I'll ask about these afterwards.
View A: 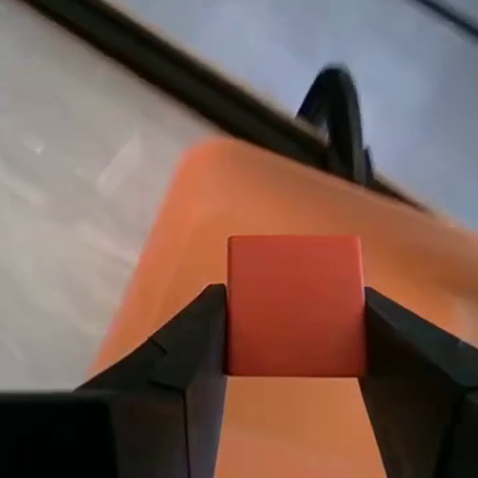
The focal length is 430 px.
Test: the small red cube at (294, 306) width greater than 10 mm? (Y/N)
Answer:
Y
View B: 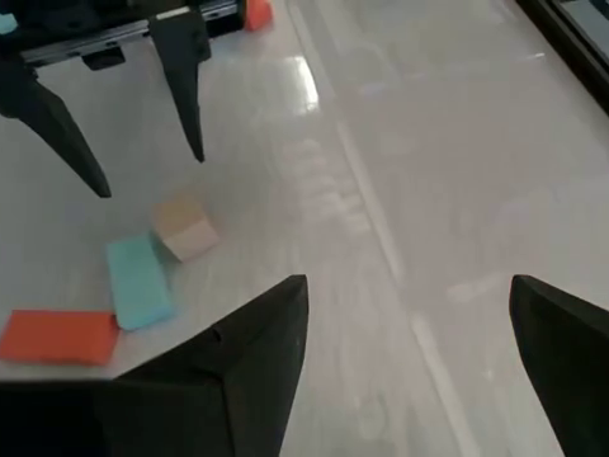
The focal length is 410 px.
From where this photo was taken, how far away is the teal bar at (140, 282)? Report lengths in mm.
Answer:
263
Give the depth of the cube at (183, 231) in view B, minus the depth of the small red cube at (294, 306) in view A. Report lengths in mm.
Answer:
172
